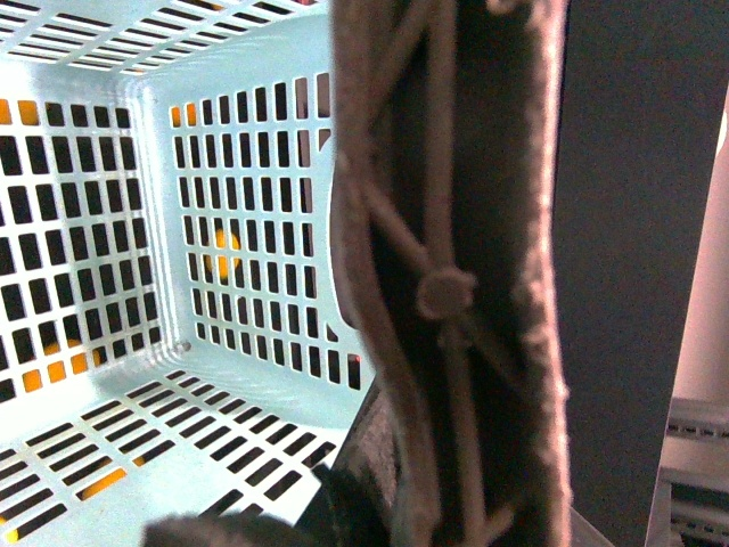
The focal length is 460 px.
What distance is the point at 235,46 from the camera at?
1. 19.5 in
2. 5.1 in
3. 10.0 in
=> 3
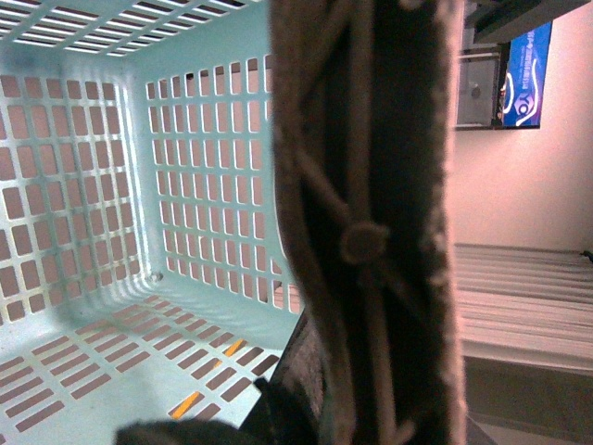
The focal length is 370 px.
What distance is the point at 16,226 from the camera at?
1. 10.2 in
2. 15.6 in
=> 1
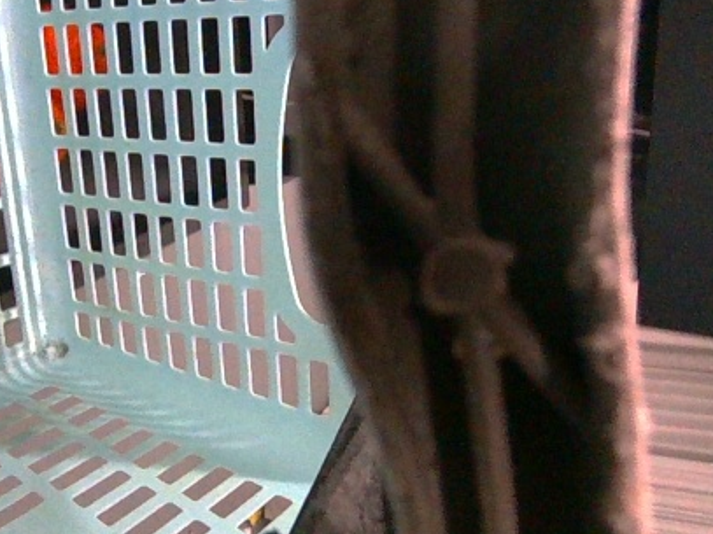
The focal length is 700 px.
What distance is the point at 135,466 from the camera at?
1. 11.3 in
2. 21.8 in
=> 1
